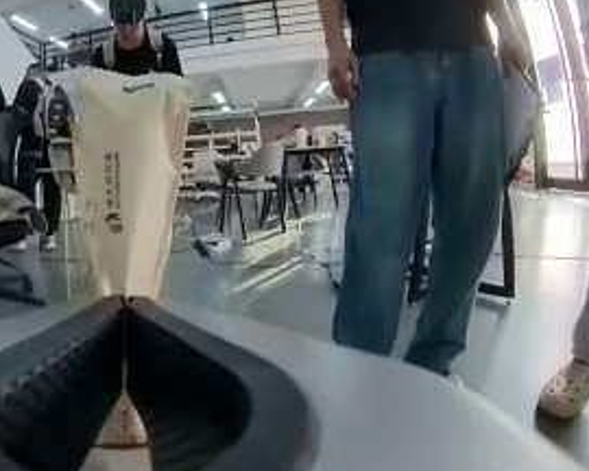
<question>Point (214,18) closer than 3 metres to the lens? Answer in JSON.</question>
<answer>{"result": false}</answer>
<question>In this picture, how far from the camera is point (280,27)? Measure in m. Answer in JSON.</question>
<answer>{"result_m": 5.092}</answer>
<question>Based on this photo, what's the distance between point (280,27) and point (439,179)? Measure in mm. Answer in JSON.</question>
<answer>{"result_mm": 5389}</answer>
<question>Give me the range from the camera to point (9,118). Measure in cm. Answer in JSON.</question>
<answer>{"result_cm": 109.6}</answer>
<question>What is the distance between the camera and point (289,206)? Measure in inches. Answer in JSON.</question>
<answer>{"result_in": 134.7}</answer>
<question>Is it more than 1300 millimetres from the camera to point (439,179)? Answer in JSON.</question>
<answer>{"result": false}</answer>
